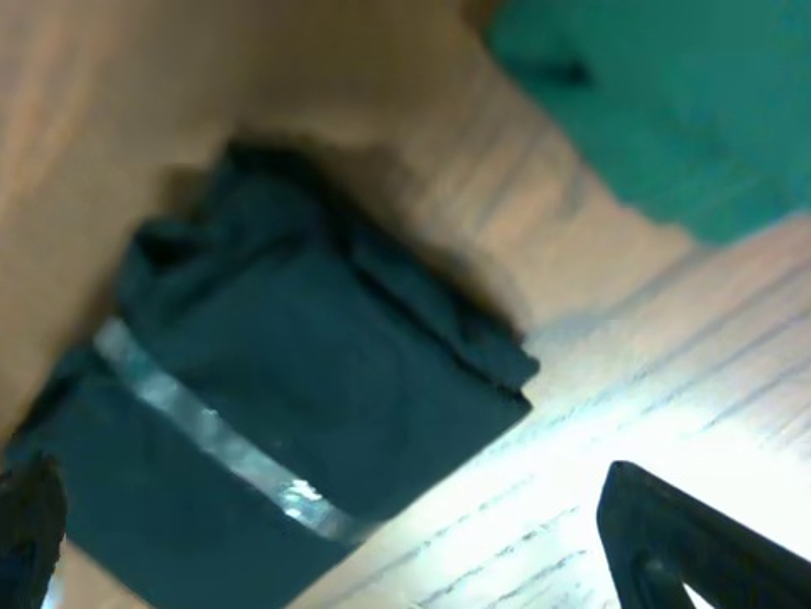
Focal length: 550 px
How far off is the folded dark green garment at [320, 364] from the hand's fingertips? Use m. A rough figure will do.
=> 0.09 meters
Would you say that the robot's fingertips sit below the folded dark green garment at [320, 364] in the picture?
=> yes
